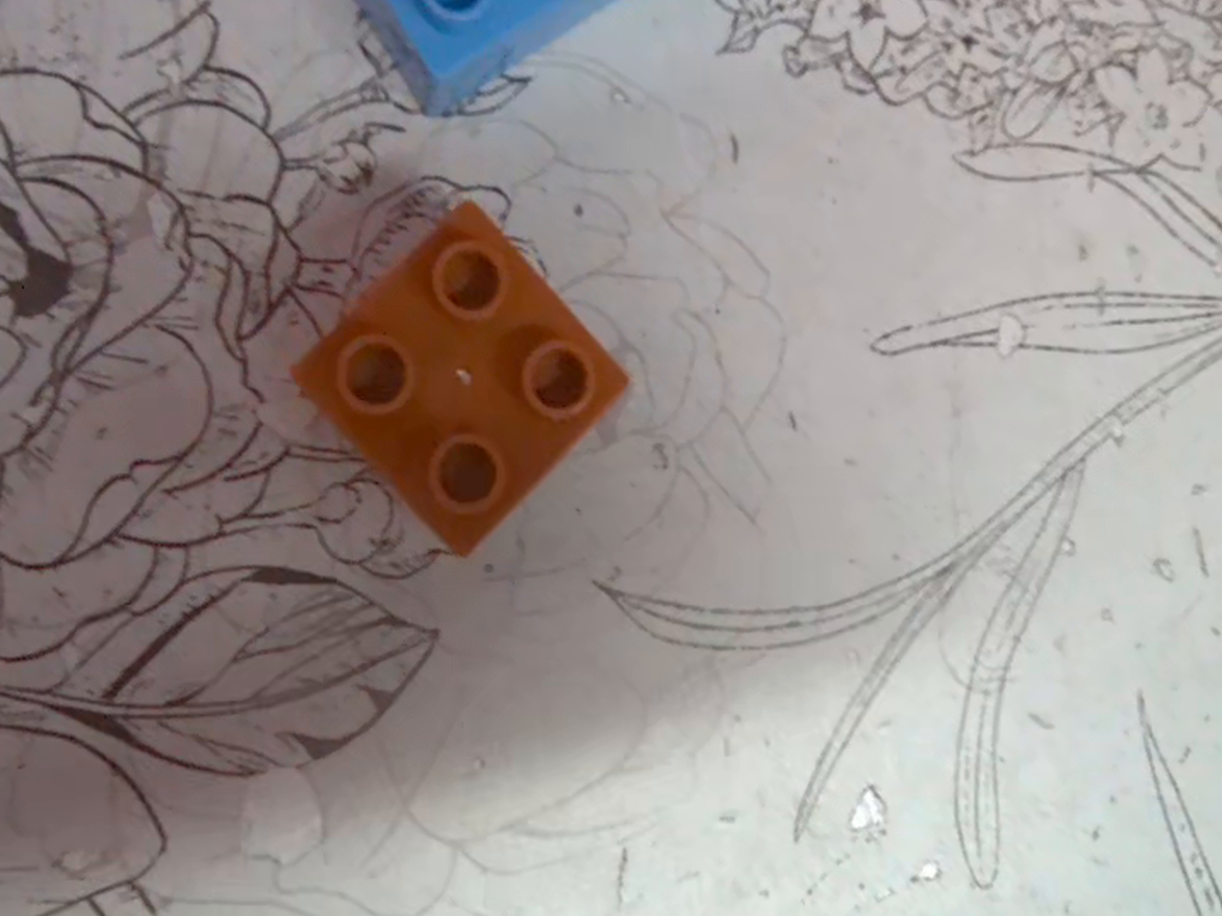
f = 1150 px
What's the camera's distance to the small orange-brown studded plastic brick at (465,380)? Approximately 149 mm
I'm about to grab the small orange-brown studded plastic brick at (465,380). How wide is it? Approximately 31 mm
